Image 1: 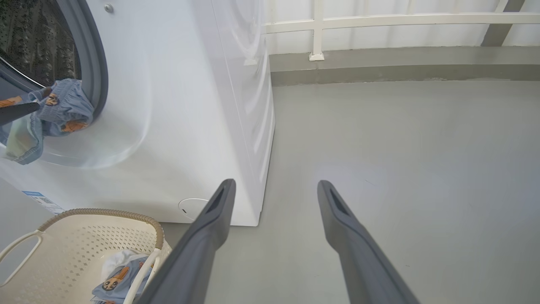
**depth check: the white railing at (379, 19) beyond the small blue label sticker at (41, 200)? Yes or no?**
yes

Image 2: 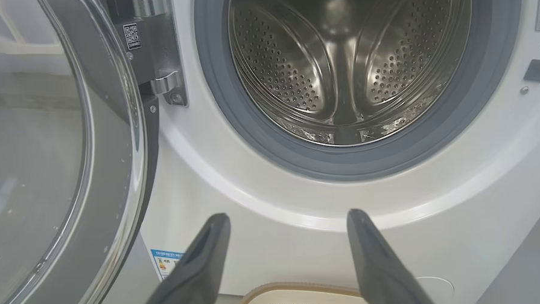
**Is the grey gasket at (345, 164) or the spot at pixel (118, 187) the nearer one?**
the spot at pixel (118, 187)

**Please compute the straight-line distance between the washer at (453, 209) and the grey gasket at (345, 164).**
roughly 157 millimetres

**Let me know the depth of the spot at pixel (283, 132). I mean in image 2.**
roughly 410 millimetres

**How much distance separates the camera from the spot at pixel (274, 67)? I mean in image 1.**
roughly 939 millimetres

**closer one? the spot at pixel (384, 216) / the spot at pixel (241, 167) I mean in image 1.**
the spot at pixel (241, 167)

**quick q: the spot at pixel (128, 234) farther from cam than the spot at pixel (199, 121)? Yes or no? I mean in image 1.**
yes

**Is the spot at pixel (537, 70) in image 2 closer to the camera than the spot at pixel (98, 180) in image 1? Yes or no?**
yes

